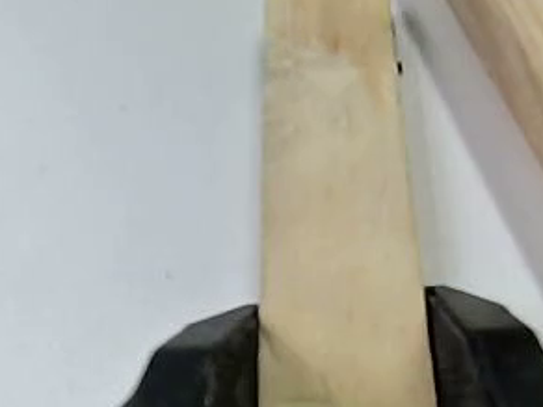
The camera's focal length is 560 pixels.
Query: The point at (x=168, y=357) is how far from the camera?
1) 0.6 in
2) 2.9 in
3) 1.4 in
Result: 2
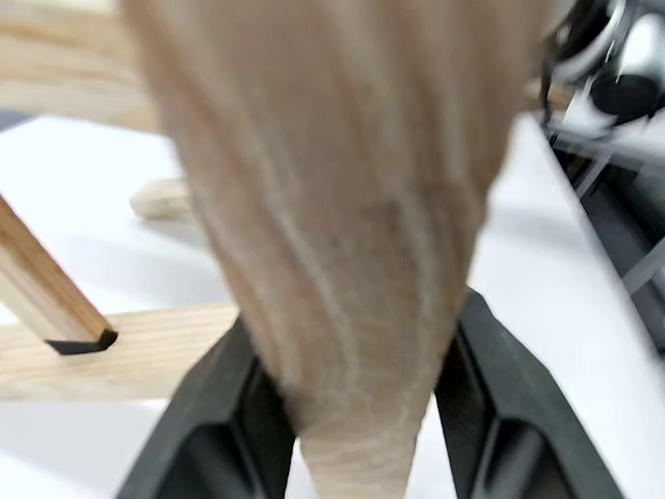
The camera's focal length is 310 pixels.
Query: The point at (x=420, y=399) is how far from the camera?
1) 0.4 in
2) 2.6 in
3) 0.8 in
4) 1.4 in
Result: 2
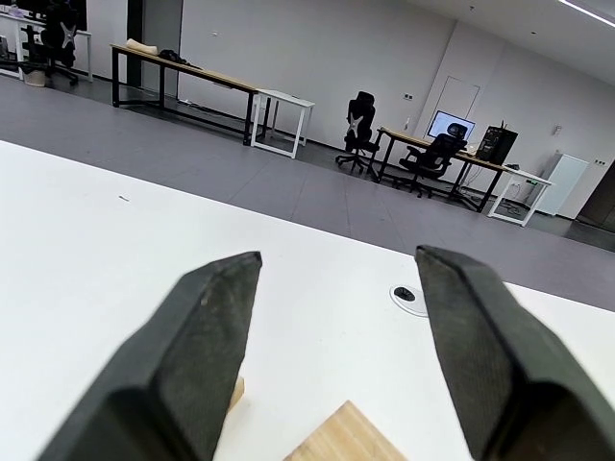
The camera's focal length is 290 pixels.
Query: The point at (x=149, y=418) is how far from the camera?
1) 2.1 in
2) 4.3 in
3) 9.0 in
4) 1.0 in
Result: 1
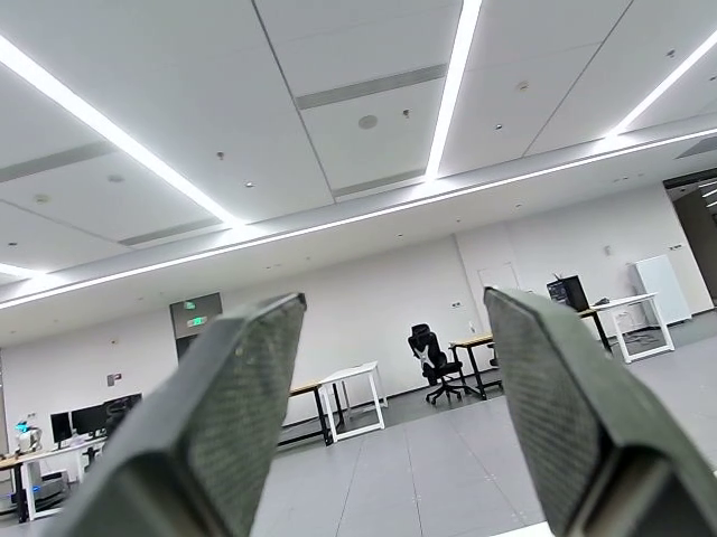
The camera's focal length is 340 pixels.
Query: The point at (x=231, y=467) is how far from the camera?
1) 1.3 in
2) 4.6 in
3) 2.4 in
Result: 3
